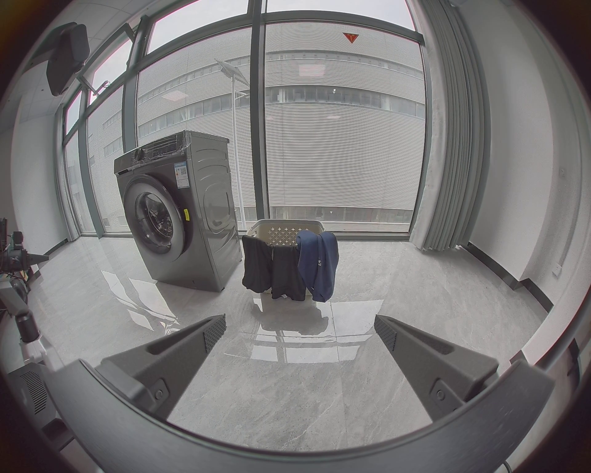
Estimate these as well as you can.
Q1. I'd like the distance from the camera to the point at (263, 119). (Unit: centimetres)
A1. 108.3

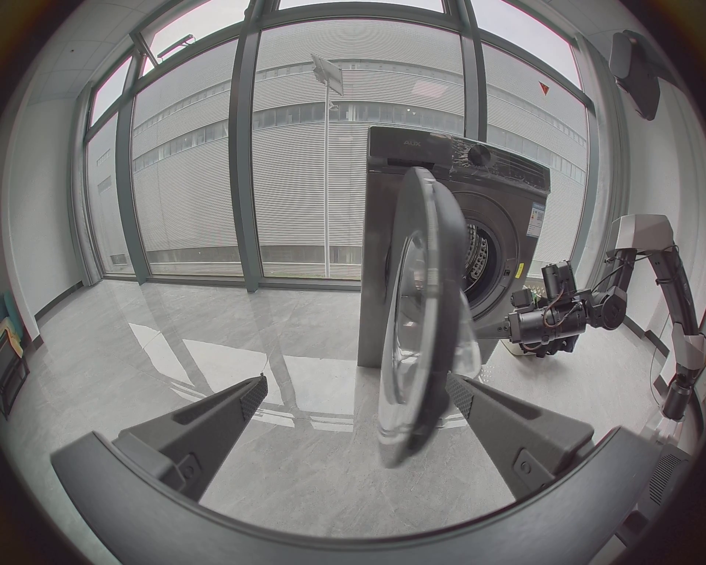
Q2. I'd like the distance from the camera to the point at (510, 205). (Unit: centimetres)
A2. 43.4

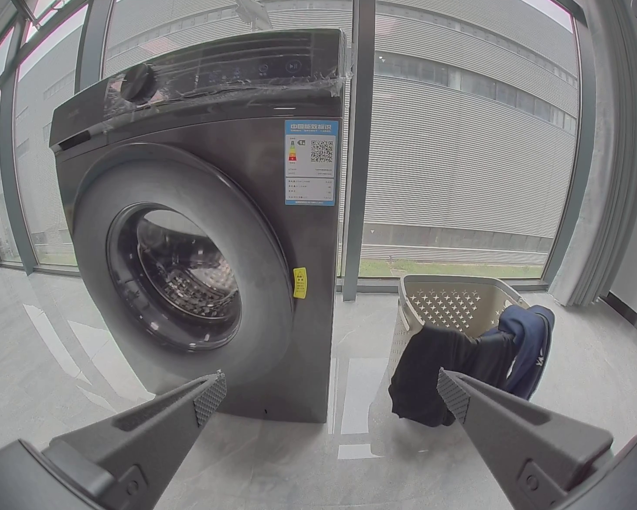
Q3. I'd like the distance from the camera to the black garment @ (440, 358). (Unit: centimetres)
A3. 41.6

